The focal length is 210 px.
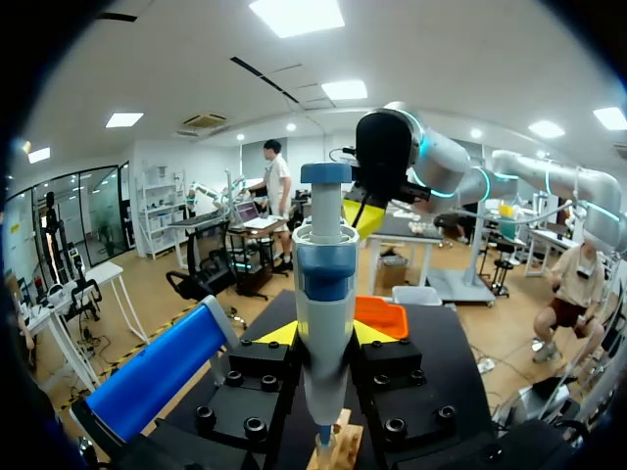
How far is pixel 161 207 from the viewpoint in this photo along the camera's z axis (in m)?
3.40

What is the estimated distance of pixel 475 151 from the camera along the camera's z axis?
402.0 cm

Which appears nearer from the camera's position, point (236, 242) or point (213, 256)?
point (213, 256)

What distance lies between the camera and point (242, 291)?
2228mm

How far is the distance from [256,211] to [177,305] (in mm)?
1494

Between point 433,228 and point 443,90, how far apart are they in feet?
6.97

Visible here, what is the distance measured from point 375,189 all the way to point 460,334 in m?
0.58

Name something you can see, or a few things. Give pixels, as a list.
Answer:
- blue-and-white plastic pipette (325, 293)

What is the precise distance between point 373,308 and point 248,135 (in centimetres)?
544.9

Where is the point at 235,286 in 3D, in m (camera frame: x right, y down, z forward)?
(-1.073, 0.515, 2.362)

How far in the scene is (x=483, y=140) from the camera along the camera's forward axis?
3493 millimetres

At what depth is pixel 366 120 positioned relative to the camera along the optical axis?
8.43 inches

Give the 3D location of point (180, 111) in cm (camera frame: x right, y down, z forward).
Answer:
(-231.9, -217.6, 226.1)

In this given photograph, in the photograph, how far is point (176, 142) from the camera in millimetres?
3590

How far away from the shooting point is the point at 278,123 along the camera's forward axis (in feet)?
12.83

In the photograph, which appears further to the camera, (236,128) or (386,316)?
(236,128)

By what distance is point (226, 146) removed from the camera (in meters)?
5.29

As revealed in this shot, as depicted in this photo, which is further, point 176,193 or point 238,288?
point 176,193
